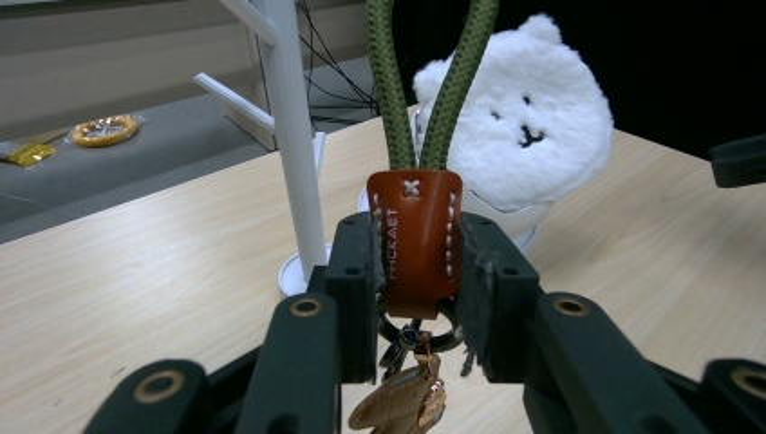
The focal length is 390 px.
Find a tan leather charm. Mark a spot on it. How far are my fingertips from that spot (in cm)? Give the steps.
Where the fingertips would meet: at (416, 243), depth ≈ 11.4 cm
Tan leather charm: at (412, 196), depth ≈ 9.5 cm
Forward = object depth - fingertip depth = 9.5 - 11.4 = -1.9 cm
Right of the fingertips ≈ -0.2 cm
Down from the fingertips ≈ -1.3 cm
Straight-line distance = sqrt(forward^2 + right^2 + down^2) = sqrt((-1.9)^2 + (-0.2)^2 + (-1.3)^2) = 2.3 cm
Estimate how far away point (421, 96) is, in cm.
27.7
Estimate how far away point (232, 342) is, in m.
0.27
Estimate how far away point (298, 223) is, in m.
0.26
